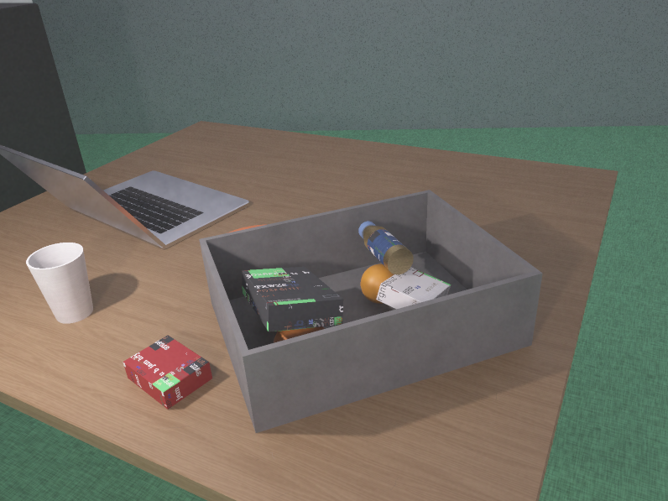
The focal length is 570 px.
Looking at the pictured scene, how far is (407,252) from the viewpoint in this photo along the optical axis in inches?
33.03

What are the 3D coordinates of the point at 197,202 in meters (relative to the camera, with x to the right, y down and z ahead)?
(-0.300, -0.105, 1.257)

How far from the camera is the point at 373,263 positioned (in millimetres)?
1009

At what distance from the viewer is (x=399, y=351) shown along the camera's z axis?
0.716 meters

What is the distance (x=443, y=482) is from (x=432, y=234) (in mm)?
475

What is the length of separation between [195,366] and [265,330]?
13.6 centimetres

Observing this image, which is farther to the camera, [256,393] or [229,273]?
[229,273]

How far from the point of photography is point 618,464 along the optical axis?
5.044 ft

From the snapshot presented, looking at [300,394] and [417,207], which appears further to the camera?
[417,207]

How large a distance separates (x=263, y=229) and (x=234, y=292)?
119mm

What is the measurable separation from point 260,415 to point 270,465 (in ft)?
0.194

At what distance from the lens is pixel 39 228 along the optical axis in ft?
3.982

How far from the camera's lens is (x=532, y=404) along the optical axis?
0.709m

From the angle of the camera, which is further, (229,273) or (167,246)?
(167,246)

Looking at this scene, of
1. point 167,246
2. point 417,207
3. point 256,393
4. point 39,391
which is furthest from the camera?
point 167,246

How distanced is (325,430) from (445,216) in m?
0.419

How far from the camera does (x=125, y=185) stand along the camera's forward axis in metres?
1.368

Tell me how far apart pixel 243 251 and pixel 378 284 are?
0.722 ft

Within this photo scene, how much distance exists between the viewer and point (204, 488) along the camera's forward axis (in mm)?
636

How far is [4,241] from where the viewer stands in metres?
1.171

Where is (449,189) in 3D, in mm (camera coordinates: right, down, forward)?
(258, -137, 1277)

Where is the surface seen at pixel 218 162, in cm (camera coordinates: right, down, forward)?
(-30.3, -23.2, 150.1)

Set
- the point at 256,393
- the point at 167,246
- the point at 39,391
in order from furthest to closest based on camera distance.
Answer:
1. the point at 167,246
2. the point at 39,391
3. the point at 256,393
